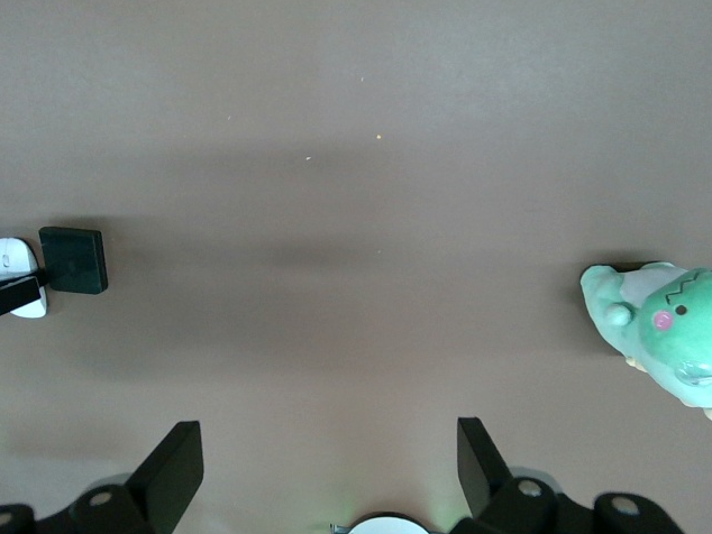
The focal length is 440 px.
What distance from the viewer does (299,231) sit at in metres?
0.524

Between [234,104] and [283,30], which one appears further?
[234,104]

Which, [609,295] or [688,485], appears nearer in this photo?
[609,295]

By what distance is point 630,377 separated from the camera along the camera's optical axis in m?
0.551

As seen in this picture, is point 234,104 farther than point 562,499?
Yes

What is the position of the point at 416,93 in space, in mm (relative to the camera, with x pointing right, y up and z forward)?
(63, 183, 457)

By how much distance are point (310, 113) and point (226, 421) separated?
0.449 m

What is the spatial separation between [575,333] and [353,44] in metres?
0.427

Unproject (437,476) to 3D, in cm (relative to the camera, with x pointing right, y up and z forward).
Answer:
(12.0, -31.0, 63.7)

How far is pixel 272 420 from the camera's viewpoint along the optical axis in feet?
2.060

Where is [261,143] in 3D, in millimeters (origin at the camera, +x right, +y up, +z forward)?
(-107, 140, 491)

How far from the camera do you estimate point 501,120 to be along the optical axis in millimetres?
459

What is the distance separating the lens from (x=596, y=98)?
17.39 inches

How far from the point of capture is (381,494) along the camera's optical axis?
2.163 feet

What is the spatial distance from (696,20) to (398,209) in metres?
0.336

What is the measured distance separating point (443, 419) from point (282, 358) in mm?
237

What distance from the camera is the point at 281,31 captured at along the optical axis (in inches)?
17.65

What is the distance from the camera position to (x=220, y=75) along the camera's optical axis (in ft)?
1.539

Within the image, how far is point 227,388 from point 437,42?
1.682 ft

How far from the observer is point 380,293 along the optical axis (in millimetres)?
542

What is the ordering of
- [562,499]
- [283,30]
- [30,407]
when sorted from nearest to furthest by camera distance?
[562,499] < [283,30] < [30,407]

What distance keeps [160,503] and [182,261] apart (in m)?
0.471

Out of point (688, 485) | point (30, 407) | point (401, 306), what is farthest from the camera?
point (30, 407)
